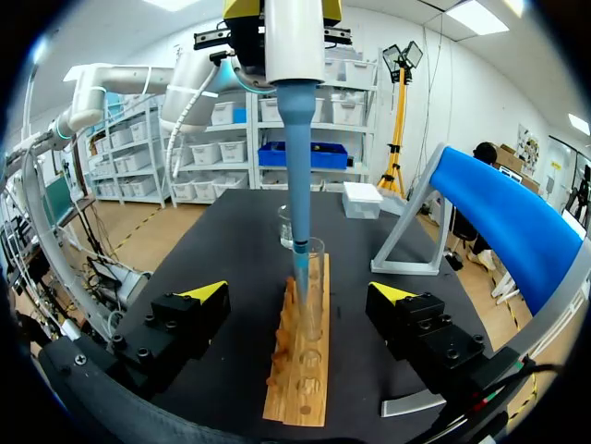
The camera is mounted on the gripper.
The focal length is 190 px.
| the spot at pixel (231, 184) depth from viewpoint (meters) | 1.983 |
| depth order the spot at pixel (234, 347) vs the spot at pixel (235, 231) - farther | spot at pixel (235, 231) |
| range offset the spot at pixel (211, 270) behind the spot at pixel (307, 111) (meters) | 0.293 |
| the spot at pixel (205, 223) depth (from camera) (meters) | 0.520 |
